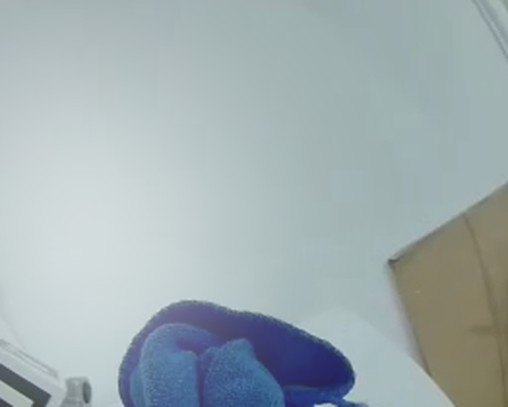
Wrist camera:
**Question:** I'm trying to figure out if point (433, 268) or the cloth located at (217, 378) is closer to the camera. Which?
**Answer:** cloth located at (217, 378)

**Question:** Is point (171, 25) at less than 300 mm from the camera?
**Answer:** No.

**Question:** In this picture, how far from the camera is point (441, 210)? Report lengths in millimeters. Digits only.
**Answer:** 834

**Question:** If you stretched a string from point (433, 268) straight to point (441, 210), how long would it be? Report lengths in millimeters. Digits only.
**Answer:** 172

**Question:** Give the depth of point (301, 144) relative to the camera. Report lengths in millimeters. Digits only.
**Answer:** 780

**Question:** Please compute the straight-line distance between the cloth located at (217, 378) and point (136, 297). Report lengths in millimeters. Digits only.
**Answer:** 707

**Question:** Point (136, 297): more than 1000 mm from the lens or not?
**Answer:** No.

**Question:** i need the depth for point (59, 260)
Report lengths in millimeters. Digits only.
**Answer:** 669

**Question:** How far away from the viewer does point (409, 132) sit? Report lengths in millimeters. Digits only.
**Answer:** 831

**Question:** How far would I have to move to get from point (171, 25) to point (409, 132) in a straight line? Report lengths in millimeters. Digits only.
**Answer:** 697

